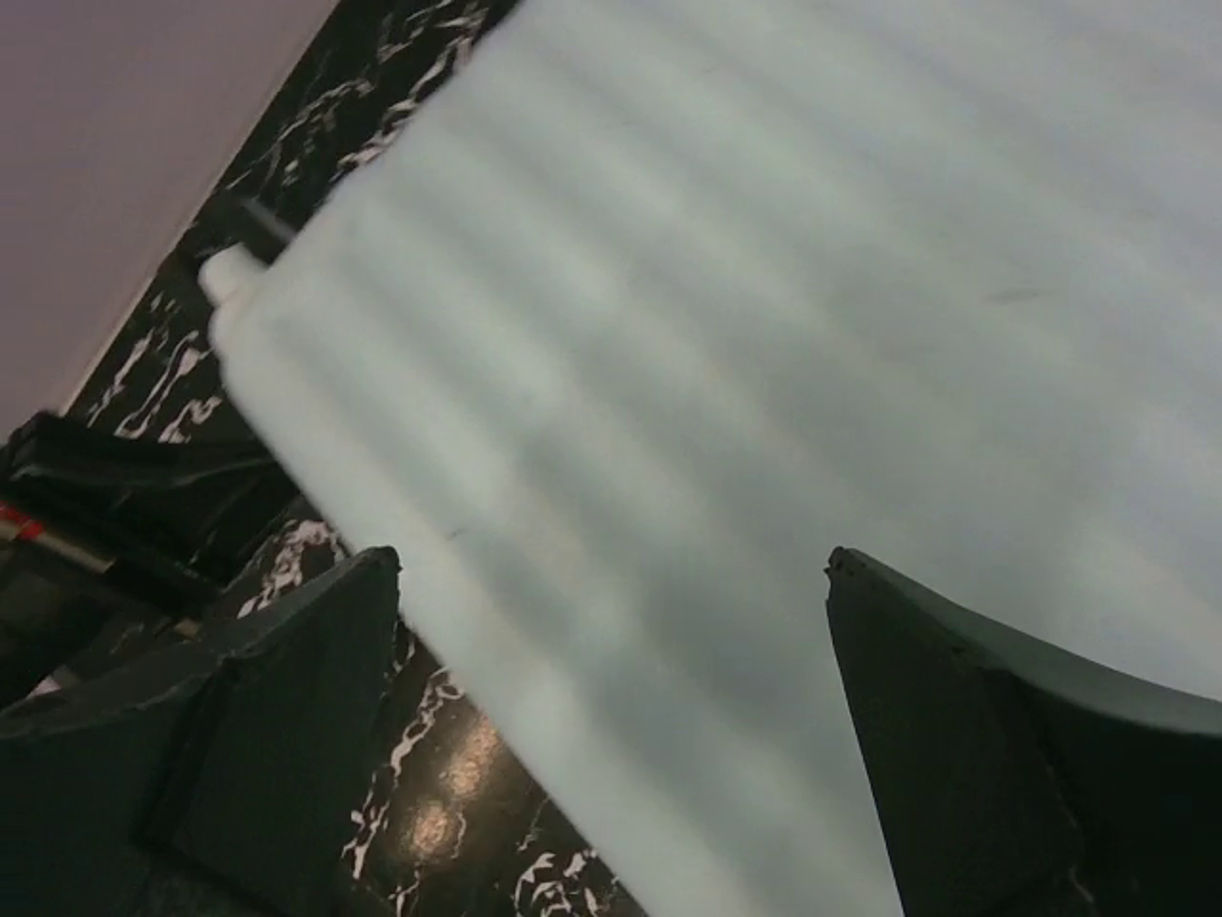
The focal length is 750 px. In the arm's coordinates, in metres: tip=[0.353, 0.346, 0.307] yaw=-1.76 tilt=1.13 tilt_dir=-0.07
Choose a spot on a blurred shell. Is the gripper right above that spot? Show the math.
Blurred shell: pixel (764, 344)
Going straight down, the gripper lands at: (660, 587)
Offset right in the image ≈ 0.032 m
Offset up in the image ≈ 0.064 m
Image right, in the arm's axes = (cos(yaw), sin(yaw)) = (cos(-1.76), sin(-1.76)) = (-0.188, -0.982)
Image up, in the arm's axes = (-sin(yaw), cos(yaw)) = (0.982, -0.188)
Move = offset right × image right + offset up × image up = 0.032 × (-0.188, -0.982) + 0.064 × (0.982, -0.188) = (0.057, -0.043) m
Target = tip + move = (0.353, 0.346) + (0.057, -0.043) = (0.410, 0.303) m
Length of the move = √(0.057² + (-0.043)²) = 0.071 m
Lined up (within 0.02 m)? 0.071 ≥ 0.02, so no
